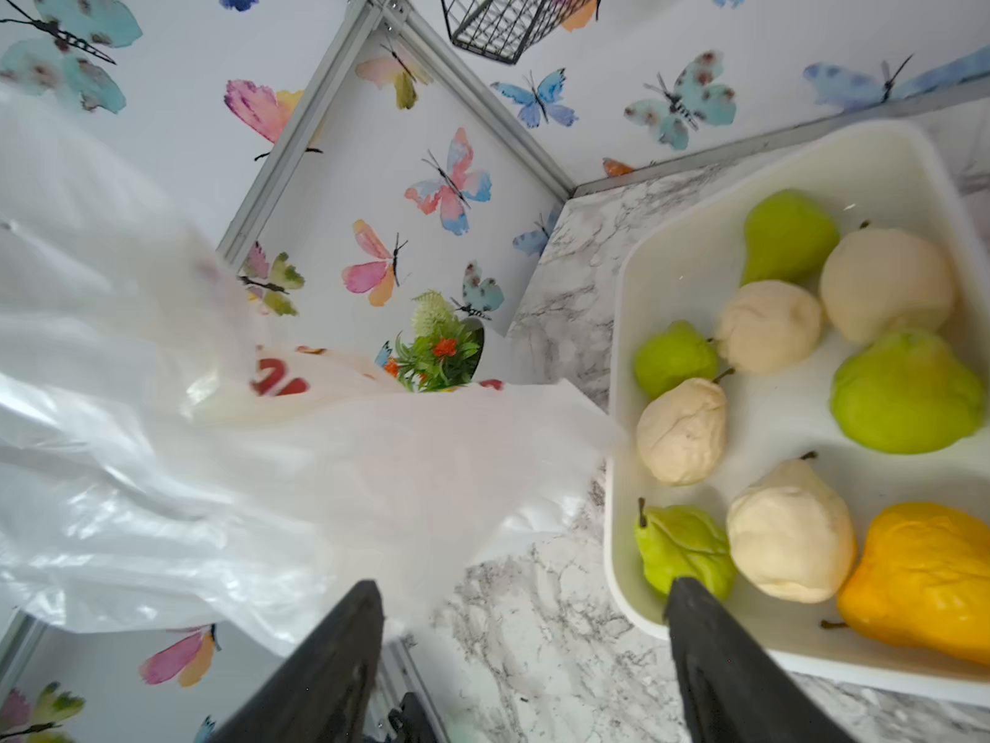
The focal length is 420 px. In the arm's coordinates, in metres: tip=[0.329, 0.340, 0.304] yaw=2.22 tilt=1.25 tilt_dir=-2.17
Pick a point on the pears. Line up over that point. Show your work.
Pears: pixel (904, 392)
Spot straight below the gripper: (803, 670)
Error right in the picture: about 0.098 m
Error up in the picture: about 0.120 m
Picture right, in the arm's axes = (cos(yaw), sin(yaw)) = (cos(2.22), sin(2.22)) = (-0.605, 0.797)
Picture up, in the arm's axes = (-sin(yaw), cos(yaw)) = (-0.797, -0.605)
Move = error right * picture right + error up * picture up = 0.098 * (-0.605, 0.797) + 0.120 * (-0.797, -0.605) = (-0.155, 0.006) m
New position = tip + move = (0.329, 0.340) + (-0.155, 0.006) = (0.174, 0.346) m
Distance to move = sqrt((-0.155)^2 + 0.006^2) = 0.155 m
Already lined up (within 0.02 m)? 0.155 >= 0.02, so no
